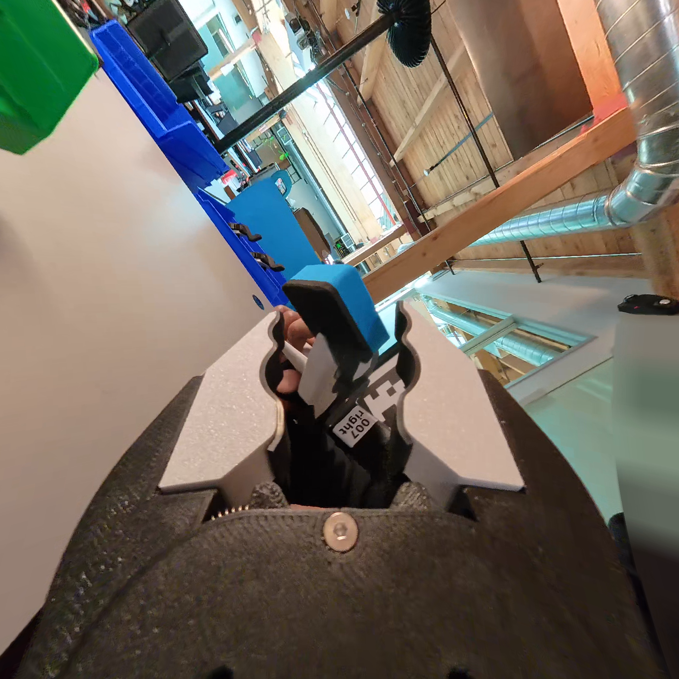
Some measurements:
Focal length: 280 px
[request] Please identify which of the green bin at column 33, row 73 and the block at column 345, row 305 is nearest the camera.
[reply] block
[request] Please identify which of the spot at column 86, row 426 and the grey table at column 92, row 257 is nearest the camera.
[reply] spot at column 86, row 426
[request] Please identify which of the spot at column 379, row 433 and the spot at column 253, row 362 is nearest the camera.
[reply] spot at column 253, row 362
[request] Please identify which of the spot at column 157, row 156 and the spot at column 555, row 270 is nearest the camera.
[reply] spot at column 157, row 156
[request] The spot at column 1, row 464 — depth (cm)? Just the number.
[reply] 11.5
